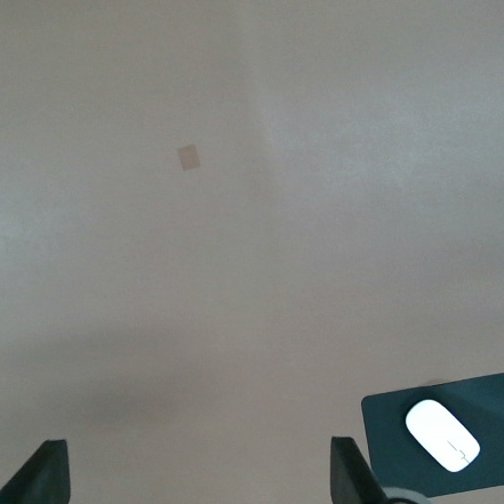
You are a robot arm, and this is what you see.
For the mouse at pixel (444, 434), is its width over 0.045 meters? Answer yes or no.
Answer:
yes
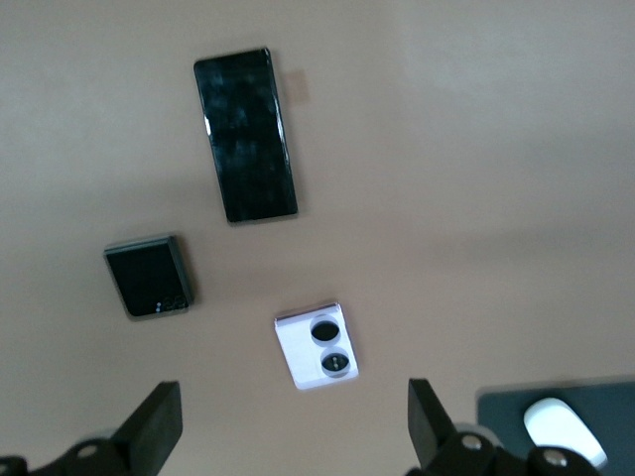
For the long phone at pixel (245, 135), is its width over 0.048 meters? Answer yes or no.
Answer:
yes
